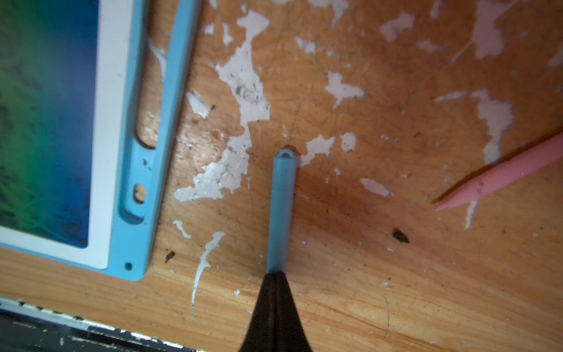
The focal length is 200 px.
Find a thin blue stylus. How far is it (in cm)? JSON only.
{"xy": [281, 213], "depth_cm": 8.1}
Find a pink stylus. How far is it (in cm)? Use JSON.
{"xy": [502, 174], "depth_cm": 7.8}
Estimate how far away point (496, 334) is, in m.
0.118
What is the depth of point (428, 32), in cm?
6.2
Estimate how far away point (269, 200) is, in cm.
8.3
